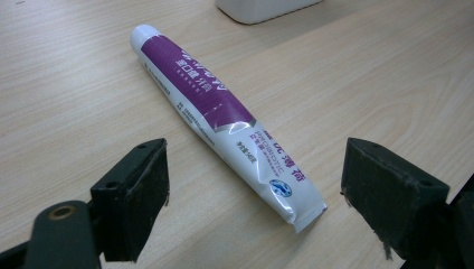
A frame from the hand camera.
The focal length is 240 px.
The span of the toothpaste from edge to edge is 33mm.
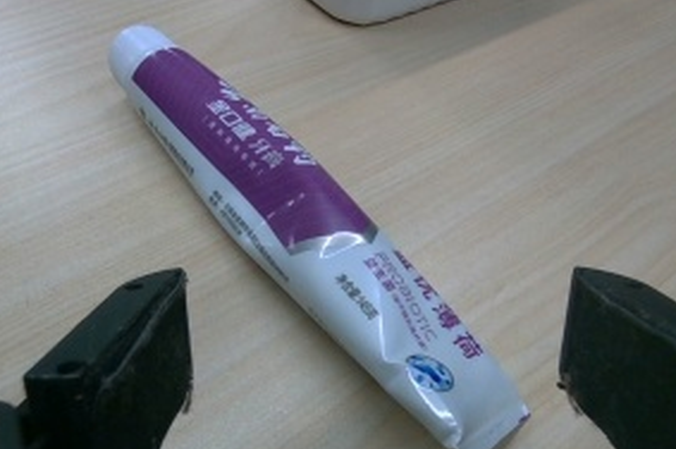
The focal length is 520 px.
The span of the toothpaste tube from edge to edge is 33mm.
